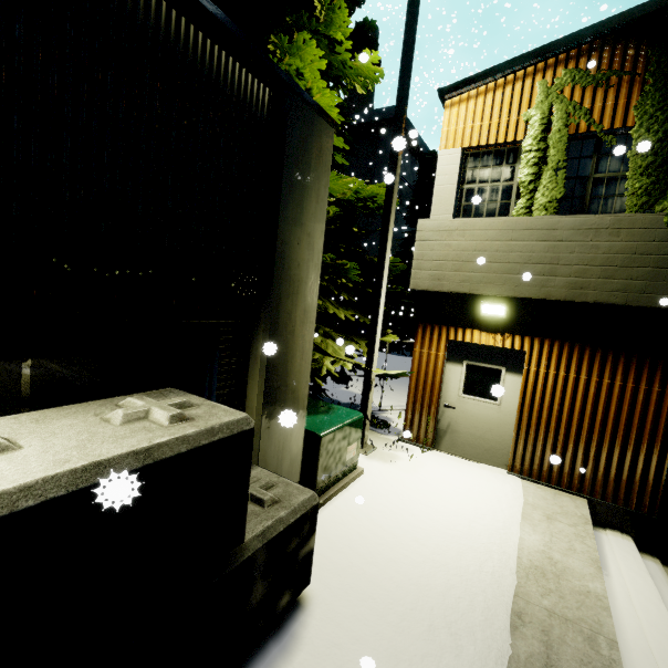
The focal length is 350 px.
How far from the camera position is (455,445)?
305 inches

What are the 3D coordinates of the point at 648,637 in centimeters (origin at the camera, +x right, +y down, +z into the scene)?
(341, 329, 385)

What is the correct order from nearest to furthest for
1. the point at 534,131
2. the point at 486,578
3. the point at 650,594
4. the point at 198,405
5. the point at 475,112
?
the point at 198,405
the point at 486,578
the point at 650,594
the point at 534,131
the point at 475,112

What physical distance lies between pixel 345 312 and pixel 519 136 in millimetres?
4836

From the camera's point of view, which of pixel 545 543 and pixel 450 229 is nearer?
pixel 545 543

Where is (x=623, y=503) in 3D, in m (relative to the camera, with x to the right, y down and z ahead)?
(5.04, 2.96, 6.20)

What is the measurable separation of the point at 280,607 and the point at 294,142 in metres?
4.54

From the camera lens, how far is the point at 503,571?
4.16 m

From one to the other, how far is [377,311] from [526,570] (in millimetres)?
4494

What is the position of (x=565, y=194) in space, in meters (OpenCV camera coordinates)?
(4.31, -2.59, 6.63)

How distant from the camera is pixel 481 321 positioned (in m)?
7.30

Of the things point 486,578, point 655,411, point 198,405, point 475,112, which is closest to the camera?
point 198,405

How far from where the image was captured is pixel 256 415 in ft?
13.1

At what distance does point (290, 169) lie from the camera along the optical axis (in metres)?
3.87

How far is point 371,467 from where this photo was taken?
21.2 feet

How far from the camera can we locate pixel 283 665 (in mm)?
2824

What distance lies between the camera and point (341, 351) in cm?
764

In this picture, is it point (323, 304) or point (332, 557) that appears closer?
point (332, 557)

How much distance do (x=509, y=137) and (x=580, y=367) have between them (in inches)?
181

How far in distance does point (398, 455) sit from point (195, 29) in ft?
22.9

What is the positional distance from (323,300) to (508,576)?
224 inches

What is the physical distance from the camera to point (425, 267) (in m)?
7.67

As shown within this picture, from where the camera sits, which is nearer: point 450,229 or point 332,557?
point 332,557
